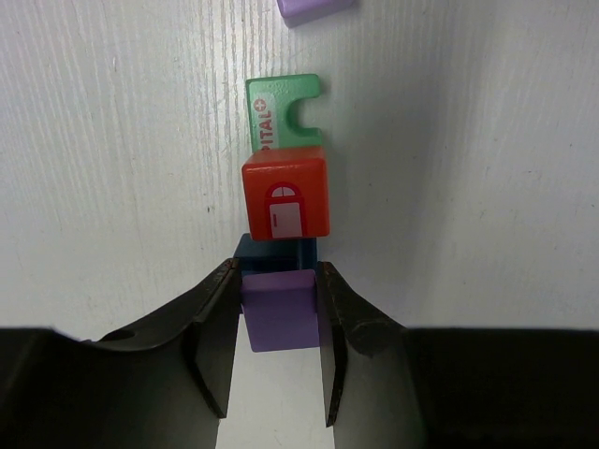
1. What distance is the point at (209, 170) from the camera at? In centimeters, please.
Approximately 19.1 cm.
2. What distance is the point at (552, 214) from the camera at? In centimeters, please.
Approximately 19.0 cm.
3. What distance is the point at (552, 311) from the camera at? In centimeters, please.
Approximately 21.1 cm.
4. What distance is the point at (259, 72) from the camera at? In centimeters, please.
Approximately 17.2 cm.
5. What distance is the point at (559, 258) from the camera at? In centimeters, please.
Approximately 19.9 cm.
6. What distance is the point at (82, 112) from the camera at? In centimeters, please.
Approximately 18.3 cm.
